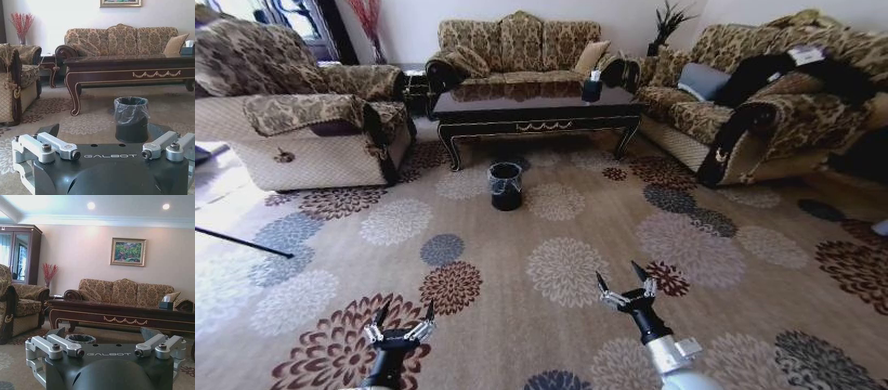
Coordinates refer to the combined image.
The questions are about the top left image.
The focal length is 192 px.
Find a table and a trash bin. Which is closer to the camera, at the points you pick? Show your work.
Table: pixel (151, 68), depth ≈ 175.2 cm
Trash bin: pixel (132, 112), depth ≈ 121.0 cm
Depths: 121.0 < 175.2
Closer: trash bin
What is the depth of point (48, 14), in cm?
357.1
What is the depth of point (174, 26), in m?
3.737
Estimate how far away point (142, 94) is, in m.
2.507
